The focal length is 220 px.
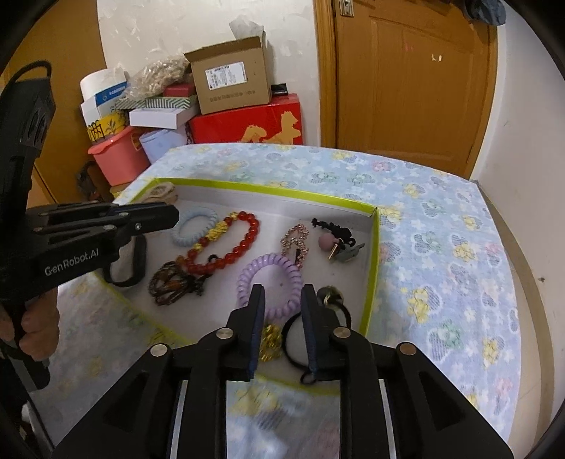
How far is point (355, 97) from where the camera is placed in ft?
2.215

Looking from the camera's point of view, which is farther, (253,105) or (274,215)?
(253,105)

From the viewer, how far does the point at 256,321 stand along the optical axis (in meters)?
0.091

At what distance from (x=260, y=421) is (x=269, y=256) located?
130 millimetres

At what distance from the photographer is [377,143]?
81.9cm

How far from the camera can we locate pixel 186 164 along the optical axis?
334mm

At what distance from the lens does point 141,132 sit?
64.1 cm

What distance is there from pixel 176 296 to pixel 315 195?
14.9cm

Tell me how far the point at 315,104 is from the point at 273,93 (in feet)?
0.580

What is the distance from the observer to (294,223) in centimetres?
20.9

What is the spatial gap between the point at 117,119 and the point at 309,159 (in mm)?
757

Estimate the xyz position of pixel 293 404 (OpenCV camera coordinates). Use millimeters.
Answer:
(8, 108, 109)

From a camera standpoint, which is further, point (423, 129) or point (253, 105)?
point (423, 129)

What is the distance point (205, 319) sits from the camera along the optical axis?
154mm

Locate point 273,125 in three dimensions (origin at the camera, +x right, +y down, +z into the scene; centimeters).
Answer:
(-2.7, -38.0, 67.5)

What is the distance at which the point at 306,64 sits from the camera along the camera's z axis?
622mm

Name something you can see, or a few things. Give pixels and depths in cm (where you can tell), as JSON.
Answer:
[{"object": "purple coil hair tie", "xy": [269, 278]}, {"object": "pink bin", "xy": [117, 155], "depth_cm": 59.4}, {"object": "rhinestone clip", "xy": [296, 243], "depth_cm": 18.9}, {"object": "red bead bracelet", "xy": [244, 243]}, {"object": "brown beaded bracelet", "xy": [169, 278]}, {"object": "blue flowered cloth", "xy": [441, 247], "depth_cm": 17.4}]

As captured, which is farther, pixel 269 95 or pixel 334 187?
pixel 269 95
